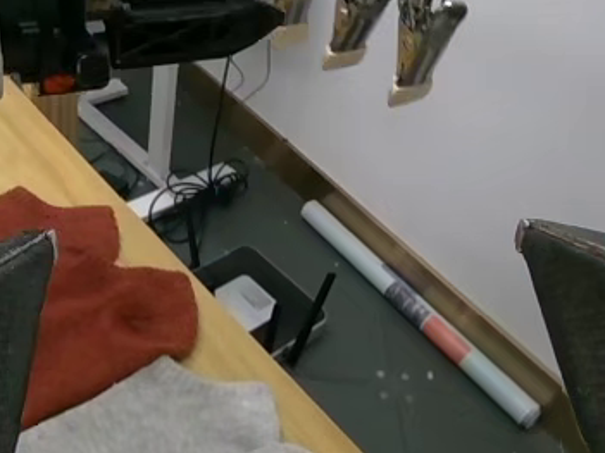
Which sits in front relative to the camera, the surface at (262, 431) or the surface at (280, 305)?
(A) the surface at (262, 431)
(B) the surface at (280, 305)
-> A
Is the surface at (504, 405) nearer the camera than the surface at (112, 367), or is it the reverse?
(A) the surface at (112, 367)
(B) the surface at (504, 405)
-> A
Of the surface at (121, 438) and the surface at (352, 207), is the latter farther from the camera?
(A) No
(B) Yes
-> B
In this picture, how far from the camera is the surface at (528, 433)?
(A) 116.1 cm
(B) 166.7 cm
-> A
